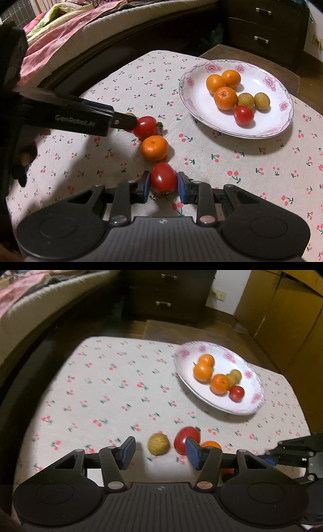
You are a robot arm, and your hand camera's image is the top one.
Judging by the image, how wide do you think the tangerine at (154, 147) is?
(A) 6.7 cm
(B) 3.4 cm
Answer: (B)
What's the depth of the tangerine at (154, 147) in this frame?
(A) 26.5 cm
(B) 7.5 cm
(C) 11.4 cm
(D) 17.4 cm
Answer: (D)
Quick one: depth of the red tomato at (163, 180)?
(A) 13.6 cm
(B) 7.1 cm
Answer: (A)
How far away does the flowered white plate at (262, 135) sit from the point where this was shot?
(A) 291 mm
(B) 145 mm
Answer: (B)
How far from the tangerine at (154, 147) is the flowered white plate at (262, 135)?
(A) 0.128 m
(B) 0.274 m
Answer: (A)
